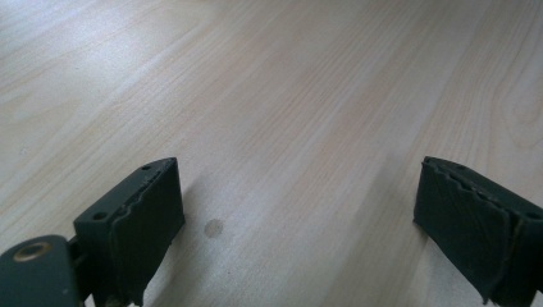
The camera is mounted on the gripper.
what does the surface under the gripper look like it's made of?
light wood or wood-effect laminate
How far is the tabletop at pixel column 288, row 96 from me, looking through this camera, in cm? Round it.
13 centimetres
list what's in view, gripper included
two dark gripper fingers, pale wood-grain surface with a small round spot
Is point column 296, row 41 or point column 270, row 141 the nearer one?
point column 270, row 141
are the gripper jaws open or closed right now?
open
